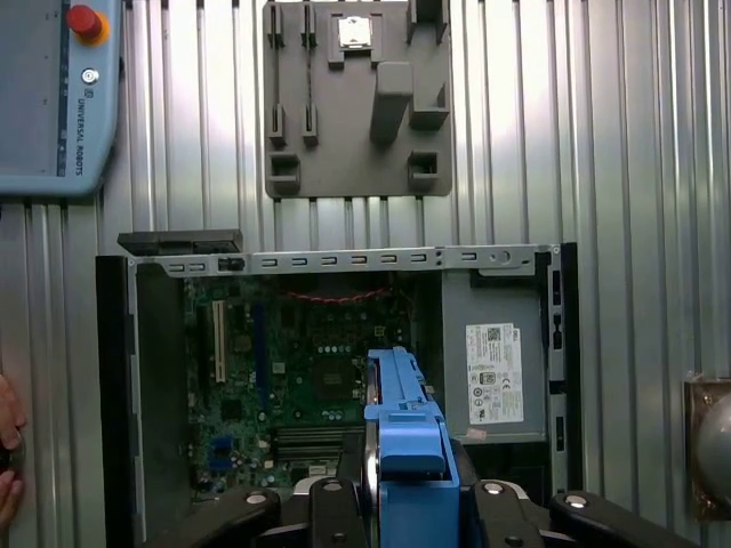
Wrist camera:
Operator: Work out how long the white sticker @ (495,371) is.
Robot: ~77 mm
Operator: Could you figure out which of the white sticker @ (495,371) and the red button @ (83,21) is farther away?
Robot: The red button
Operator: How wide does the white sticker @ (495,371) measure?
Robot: ~43 mm
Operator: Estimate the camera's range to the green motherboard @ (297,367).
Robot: ~490 mm
